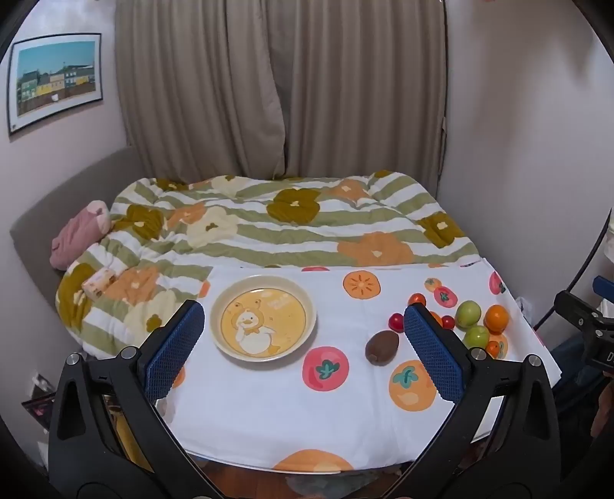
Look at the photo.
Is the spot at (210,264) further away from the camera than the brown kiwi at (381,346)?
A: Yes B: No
A
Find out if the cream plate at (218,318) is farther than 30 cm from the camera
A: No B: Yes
B
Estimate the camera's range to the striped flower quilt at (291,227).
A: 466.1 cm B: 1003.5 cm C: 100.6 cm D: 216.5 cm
C
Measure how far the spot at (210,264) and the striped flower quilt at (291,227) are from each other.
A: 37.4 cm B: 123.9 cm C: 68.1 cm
A
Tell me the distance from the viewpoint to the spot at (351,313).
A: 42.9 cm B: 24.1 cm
A
